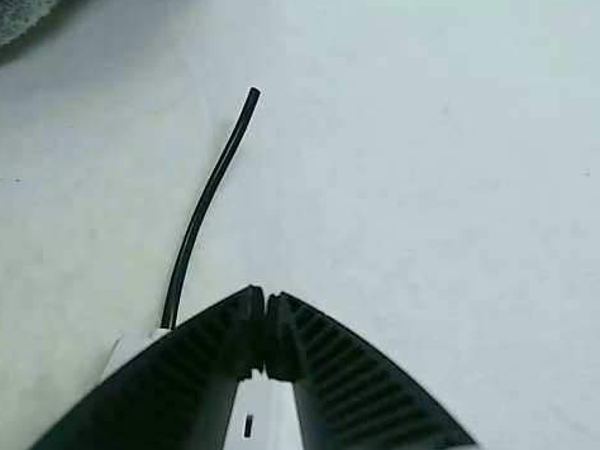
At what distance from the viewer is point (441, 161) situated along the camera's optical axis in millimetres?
267

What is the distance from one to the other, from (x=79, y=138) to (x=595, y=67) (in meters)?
0.267

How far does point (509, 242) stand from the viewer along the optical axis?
0.797 feet

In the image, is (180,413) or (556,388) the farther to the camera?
(556,388)

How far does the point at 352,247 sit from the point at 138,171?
0.100m

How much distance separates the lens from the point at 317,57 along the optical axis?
0.304 meters

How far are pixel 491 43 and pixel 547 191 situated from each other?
103mm

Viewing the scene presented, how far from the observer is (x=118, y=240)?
0.231 metres

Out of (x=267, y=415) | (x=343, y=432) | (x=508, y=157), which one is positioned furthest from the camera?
(x=508, y=157)

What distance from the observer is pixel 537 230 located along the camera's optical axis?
0.811 ft

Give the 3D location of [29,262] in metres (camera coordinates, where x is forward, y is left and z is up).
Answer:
(0.223, 0.106, -0.015)

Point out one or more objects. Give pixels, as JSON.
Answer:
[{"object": "short black cord", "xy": [208, 197]}]

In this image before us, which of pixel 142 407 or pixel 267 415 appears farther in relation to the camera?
pixel 267 415

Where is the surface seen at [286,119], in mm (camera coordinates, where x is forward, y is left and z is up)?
(277, 6, 51)

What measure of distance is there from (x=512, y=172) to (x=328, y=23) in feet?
0.436

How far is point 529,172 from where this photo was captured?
0.266 m

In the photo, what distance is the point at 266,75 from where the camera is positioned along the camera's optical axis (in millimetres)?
294

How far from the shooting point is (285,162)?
261 millimetres
